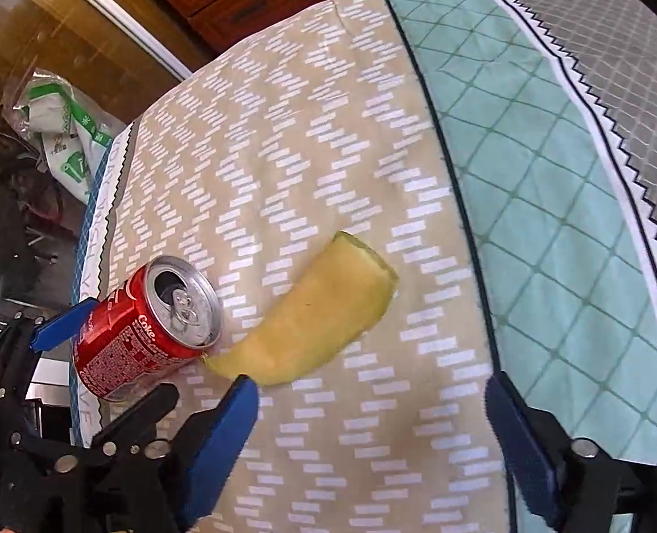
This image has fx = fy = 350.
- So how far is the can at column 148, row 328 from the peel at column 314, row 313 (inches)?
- 3.2 inches
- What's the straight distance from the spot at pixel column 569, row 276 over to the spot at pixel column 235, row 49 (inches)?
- 12.8 inches
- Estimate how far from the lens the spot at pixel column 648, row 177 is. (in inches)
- 4.4 inches
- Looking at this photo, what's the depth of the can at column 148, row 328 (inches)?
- 5.9 inches
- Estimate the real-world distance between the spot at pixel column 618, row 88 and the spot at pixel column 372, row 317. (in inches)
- 7.5 inches
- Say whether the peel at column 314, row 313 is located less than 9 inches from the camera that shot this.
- yes
